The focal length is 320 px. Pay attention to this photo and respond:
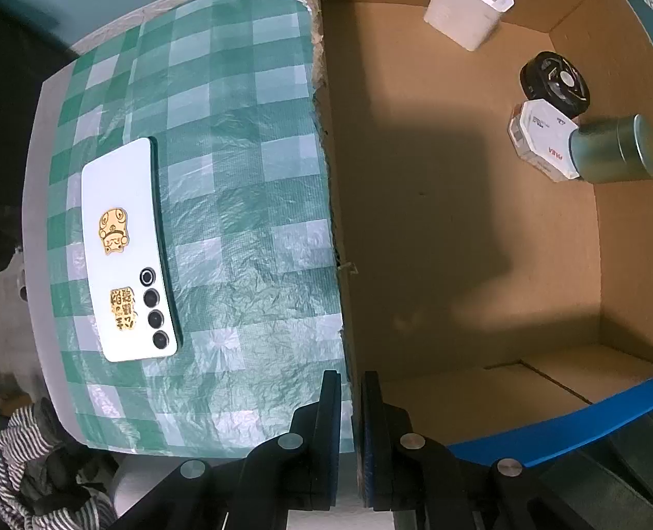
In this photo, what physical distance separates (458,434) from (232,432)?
16.2cm

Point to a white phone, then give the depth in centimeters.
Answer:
[127,249], 19.8 centimeters

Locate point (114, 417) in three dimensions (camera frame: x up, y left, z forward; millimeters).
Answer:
(-125, 189, 206)

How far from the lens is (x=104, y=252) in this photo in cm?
19.8

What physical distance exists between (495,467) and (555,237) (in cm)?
20.3

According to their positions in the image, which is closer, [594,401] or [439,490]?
[439,490]

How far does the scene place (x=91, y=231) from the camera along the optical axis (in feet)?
0.65

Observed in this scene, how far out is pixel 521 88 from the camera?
0.19 m

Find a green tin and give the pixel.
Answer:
(617, 149)

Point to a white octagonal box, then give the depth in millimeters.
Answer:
(540, 141), 173 millimeters

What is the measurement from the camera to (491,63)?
0.633ft

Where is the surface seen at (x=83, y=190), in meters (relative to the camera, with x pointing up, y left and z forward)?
(0.066, 0.198, 0.197)

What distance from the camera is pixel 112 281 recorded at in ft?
0.65

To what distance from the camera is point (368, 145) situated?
19.6 centimetres

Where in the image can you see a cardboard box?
(622, 270)

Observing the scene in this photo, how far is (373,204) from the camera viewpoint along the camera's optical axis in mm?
197

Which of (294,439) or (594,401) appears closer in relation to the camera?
(294,439)

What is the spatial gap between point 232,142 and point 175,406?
0.647 feet

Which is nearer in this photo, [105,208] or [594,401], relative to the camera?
[594,401]

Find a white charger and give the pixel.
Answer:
[468,7]

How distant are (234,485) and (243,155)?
0.19 m

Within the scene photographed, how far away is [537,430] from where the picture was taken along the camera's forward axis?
102 millimetres
